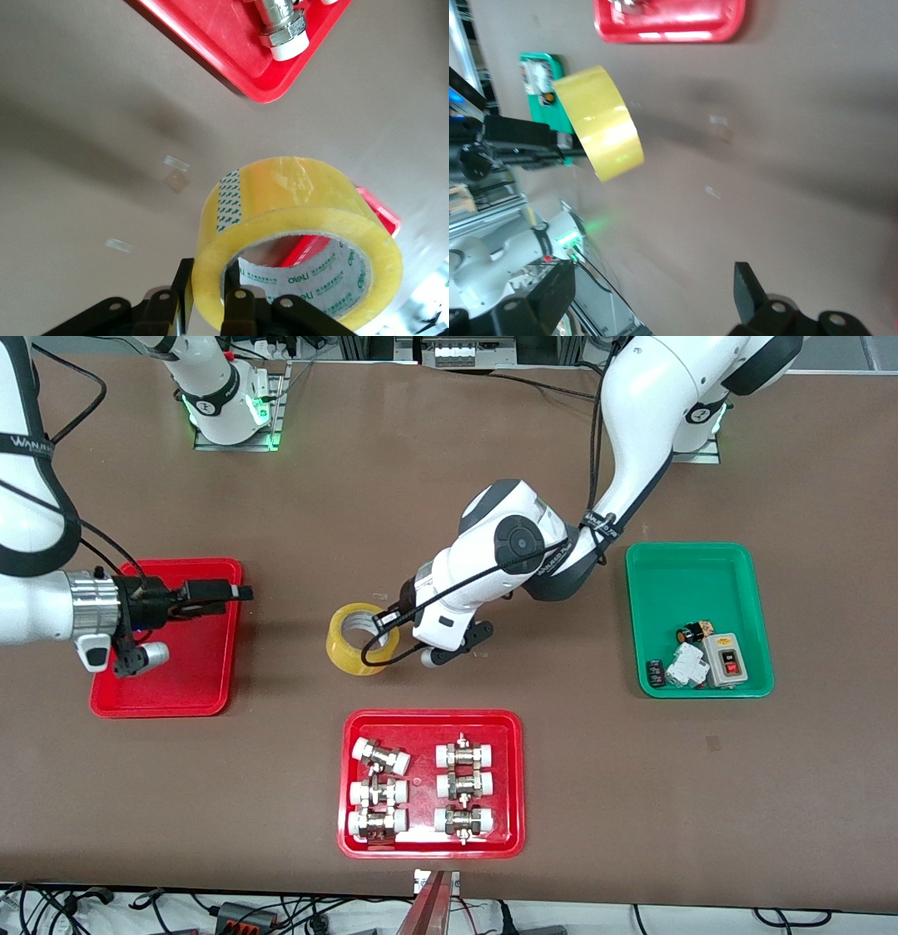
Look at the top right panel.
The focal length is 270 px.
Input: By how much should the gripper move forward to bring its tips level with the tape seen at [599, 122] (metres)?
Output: 0.12
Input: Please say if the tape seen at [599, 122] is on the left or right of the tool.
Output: left
